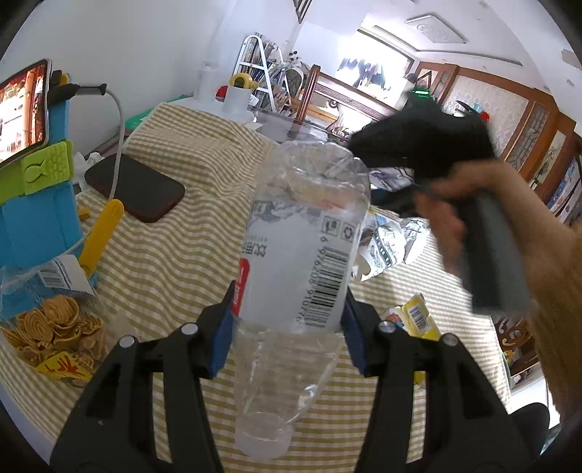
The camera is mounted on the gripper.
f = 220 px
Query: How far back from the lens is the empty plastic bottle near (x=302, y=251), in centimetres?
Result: 8.6 cm
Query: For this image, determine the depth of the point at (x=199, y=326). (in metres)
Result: 0.077 m
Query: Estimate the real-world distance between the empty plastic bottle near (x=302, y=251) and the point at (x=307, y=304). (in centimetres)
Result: 2.1 cm
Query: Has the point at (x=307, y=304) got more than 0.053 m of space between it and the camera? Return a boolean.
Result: true
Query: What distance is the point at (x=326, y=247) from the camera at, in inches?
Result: 3.5 in
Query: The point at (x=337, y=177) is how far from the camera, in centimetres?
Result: 9.5 cm
